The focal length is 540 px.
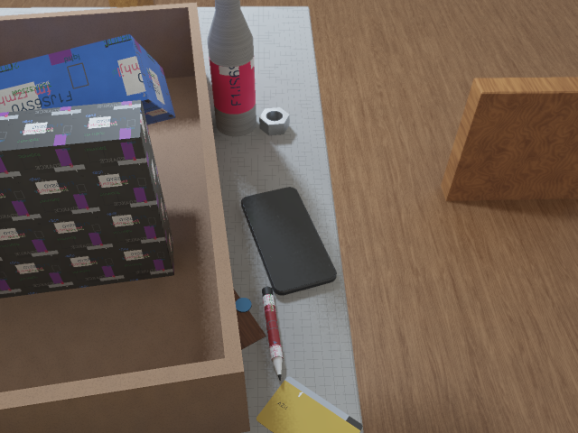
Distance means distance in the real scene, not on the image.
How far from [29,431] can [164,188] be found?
35.2 cm

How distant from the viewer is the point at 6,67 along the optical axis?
51.9cm

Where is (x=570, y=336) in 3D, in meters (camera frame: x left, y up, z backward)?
(-0.787, -0.337, -1.509)

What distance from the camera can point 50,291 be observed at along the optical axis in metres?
0.594

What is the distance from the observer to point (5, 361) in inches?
21.18

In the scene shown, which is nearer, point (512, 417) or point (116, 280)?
point (116, 280)

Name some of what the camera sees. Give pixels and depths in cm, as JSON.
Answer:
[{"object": "marker", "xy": [273, 329], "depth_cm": 55.6}, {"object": "phone", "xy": [287, 241], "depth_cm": 64.1}]

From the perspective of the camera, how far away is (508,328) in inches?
59.98

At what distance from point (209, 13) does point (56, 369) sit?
0.739 metres

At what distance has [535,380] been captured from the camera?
55.91 inches

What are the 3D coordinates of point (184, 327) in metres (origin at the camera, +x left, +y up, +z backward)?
(0.110, -0.116, -0.567)

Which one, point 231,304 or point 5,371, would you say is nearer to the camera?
point 231,304

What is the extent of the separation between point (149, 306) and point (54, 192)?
16.3 cm

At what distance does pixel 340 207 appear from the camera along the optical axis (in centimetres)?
183.4

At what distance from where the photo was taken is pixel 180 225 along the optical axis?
662 mm

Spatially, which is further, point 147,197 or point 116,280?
point 116,280

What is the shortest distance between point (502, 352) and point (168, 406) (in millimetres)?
1265

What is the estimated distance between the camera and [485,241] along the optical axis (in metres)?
1.740
